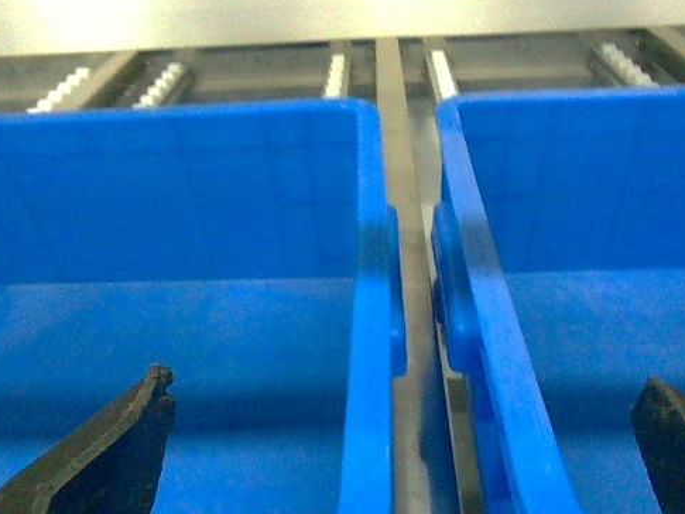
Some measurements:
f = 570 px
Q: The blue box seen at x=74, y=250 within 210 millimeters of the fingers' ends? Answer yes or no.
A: No.
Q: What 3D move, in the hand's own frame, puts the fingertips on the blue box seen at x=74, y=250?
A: Left 246 millimeters, down 157 millimeters, forward 336 millimeters.
